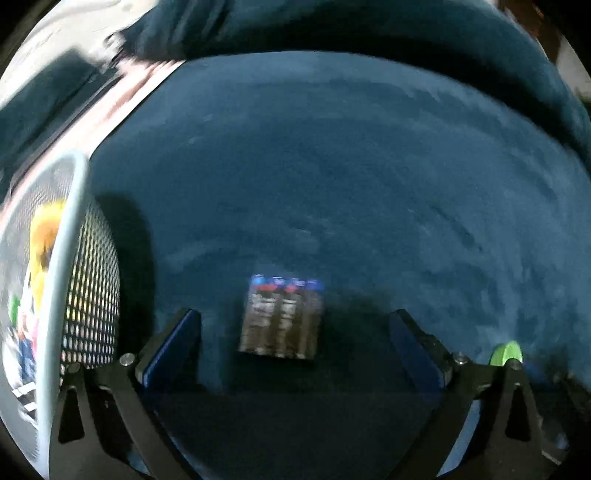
Question: Which object has the greater depth, pixel x=112, y=284 or the dark blue plush blanket at pixel x=331, y=167?
Answer: dark blue plush blanket at pixel x=331, y=167

Question: Please compare pixel x=358, y=180 and pixel x=204, y=134 and say which is nearer to the camera.
Answer: pixel x=358, y=180

Question: What's the straight distance from the dark blue plush blanket at pixel x=331, y=167 over to pixel x=194, y=189 in centimetres? Leave out the unit.
Answer: 9.9

Question: Which of pixel x=247, y=78 and pixel x=435, y=213 is the camera farther from?
Answer: pixel x=247, y=78

Question: What is the depth value of pixel x=181, y=232 in centimetres? Leave out the unit.
Answer: 13.3

Question: Is pixel x=194, y=189 more distant from the camera than 35 cm? Reply YES or NO.
Answer: NO

Question: Tell me the distance between pixel x=247, y=78 and pixel x=204, y=134. In centimetres, please. Leave out the unit.
Answer: 15.0

